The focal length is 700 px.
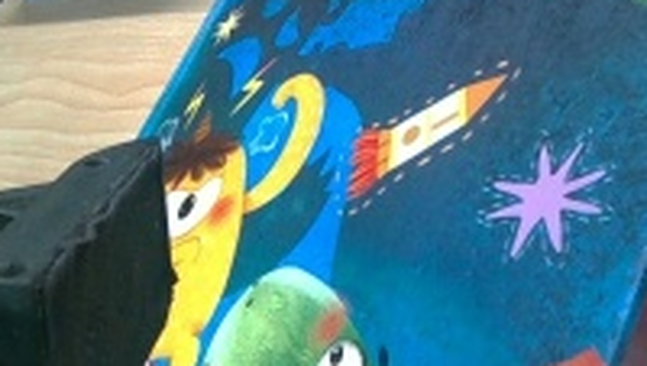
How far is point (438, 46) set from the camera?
0.18 m

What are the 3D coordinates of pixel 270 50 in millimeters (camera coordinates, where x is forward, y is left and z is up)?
(237, 18, 45)

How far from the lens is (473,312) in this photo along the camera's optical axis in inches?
4.55

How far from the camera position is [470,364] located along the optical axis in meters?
0.11

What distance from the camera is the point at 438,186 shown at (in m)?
0.15

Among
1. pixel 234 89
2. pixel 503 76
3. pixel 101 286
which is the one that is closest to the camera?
pixel 101 286

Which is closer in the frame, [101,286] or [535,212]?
[101,286]

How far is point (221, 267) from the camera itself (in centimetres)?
19.2

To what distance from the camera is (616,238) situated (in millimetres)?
100

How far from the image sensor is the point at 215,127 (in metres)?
0.23

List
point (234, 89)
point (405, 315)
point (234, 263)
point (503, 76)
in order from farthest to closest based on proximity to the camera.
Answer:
point (234, 89)
point (234, 263)
point (503, 76)
point (405, 315)

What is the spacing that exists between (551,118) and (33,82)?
35.7cm

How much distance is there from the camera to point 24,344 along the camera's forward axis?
0.07m

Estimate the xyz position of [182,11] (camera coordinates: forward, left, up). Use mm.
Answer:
(334, 67, 82)

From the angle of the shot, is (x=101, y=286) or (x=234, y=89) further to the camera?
(x=234, y=89)

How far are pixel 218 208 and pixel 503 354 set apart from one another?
12.0 centimetres

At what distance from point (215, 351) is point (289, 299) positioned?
2.5 centimetres

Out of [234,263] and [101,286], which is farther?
[234,263]

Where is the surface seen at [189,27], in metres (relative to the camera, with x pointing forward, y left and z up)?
(0.320, 0.061, 0.071)

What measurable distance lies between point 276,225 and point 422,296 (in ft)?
0.21

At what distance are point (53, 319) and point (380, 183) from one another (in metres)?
0.11

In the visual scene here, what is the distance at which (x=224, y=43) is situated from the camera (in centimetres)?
26.2

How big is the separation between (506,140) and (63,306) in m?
0.10
